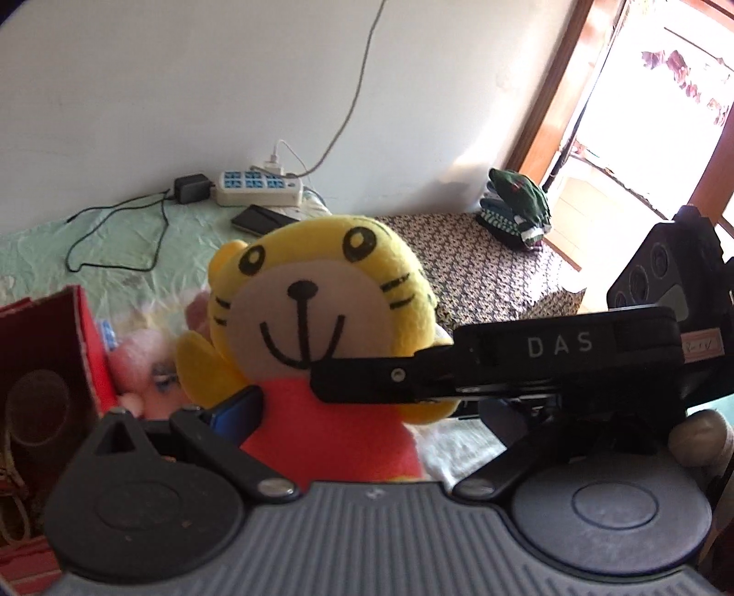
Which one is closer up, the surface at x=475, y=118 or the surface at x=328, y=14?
The closer one is the surface at x=328, y=14.

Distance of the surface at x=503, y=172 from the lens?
I'd say 103.3cm.

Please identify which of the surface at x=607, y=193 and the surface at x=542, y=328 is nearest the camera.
The surface at x=542, y=328, by the look of it.

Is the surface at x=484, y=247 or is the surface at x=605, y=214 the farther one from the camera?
The surface at x=605, y=214 is more distant.

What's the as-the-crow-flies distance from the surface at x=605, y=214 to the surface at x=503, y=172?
Estimated: 138.9cm.

